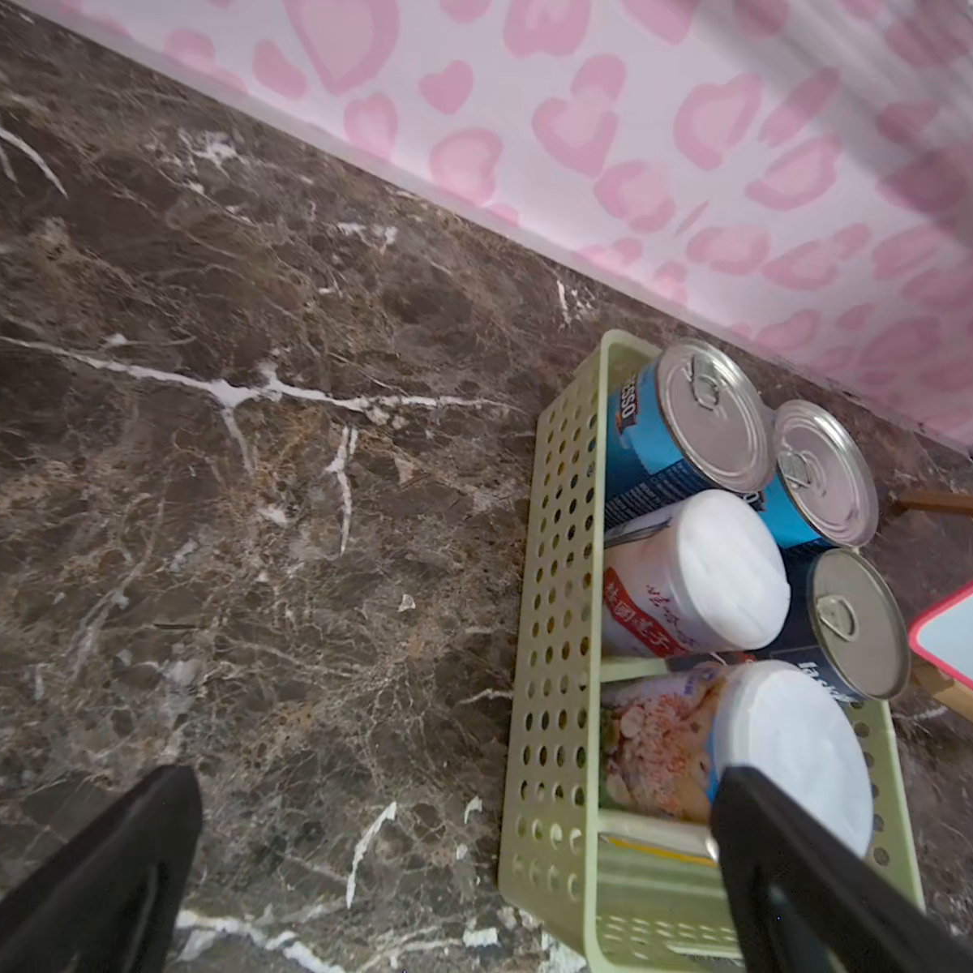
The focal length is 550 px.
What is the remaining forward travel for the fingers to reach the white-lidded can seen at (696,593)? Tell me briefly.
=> 4.8 in.
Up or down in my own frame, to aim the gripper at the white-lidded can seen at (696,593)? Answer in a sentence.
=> It's down in the gripper's frame.
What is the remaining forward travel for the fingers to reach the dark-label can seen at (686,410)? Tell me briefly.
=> 8.0 in.
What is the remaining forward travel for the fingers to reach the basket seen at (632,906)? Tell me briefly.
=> 4.1 in.
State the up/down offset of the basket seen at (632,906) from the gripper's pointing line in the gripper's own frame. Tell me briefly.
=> 9.2 in down in the wrist view.
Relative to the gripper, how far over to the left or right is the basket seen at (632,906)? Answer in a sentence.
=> My estimate is 3.8 in to the right.
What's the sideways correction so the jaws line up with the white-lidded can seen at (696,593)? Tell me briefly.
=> Probably 4.0 in to the right.
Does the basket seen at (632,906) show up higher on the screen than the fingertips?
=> No.
